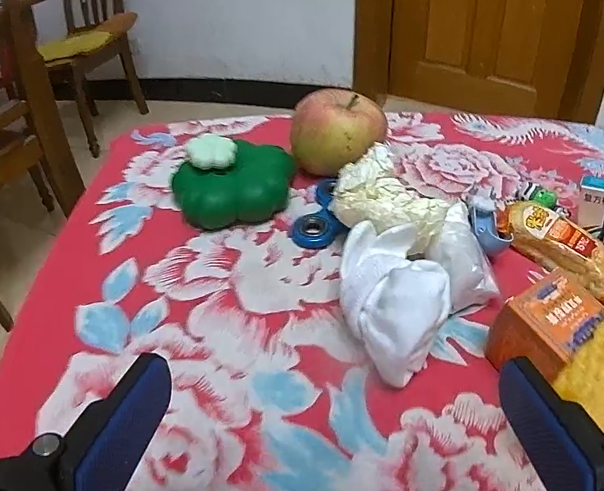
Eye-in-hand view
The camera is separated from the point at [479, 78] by 5 ft.
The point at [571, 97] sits 4 ft from the camera.
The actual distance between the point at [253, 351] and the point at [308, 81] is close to 5 ft.
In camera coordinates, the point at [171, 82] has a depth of 6 ft.
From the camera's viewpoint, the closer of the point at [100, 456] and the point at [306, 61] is the point at [100, 456].
